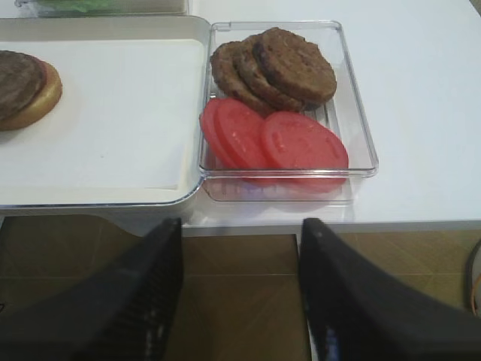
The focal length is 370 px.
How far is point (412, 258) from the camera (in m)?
1.148
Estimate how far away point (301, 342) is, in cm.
102.1
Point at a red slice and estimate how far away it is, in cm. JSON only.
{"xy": [207, 116], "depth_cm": 28.4}
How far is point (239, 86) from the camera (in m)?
0.325
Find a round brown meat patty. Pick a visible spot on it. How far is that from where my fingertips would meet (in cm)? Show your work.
Where the fingertips would meet: pixel (241, 244), depth ≈ 12.2 cm
Round brown meat patty: pixel (293, 64), depth ≈ 34.2 cm
Ahead = object depth − fingertip depth = 34.2 − 12.2 = 22.0 cm
Right of the fingertips ≈ 4.8 cm
Down from the fingertips ≈ -12.3 cm
Distance = √(ahead² + right² + down²) = √(22.0² + 4.8² + (-12.3)²) = 25.7 cm
